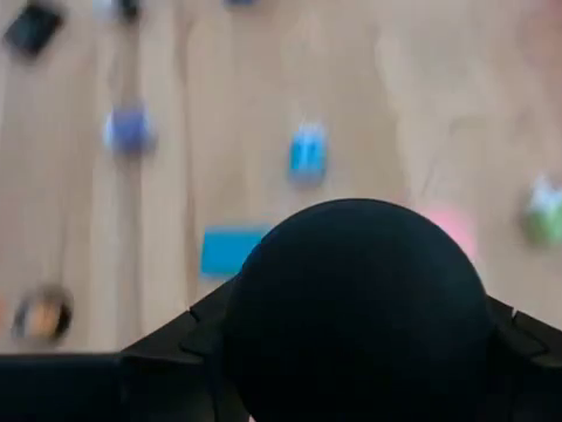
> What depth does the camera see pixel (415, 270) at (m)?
0.064 m.
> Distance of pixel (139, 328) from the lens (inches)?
12.0 in.
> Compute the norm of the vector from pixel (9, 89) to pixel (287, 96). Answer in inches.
10.9 in.
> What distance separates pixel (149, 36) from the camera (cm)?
39.0 cm.
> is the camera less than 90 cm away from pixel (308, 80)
Yes.
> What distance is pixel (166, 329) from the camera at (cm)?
6.7 cm.
